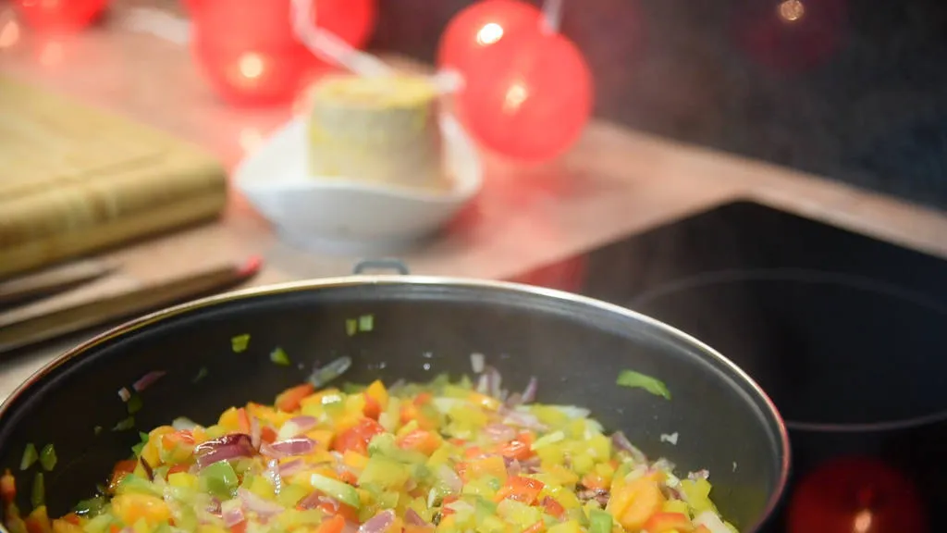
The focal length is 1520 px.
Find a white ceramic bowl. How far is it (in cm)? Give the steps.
Pixel: (353, 198)
Opposite edges: (238, 189), (473, 196)
Apparent span = sqrt((473 - 238)**2 + (196 - 189)**2) = 235 px
Physical span ~ 12.4 cm
Depth = focal length * physical span / apparent span = 1520 * 12.4 / 235 = 80.2 cm
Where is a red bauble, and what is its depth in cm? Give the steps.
Pixel: (527, 97)
Opposite edges: (464, 124), (588, 69)
Apparent span = sqrt((588 - 464)**2 + (124 - 69)**2) = 136 px
Physical span ~ 7.9 cm
Depth = focal length * physical span / apparent span = 1520 * 7.9 / 136 = 88.3 cm
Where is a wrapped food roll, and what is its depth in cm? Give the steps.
Pixel: (377, 130)
Opposite edges: (310, 116), (440, 145)
Apparent span = sqrt((440 - 310)**2 + (145 - 116)**2) = 133 px
Physical span ~ 7.0 cm
Depth = focal length * physical span / apparent span = 1520 * 7.0 / 133 = 80.0 cm
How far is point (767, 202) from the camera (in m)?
0.898
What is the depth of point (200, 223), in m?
0.848
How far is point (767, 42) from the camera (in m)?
0.912
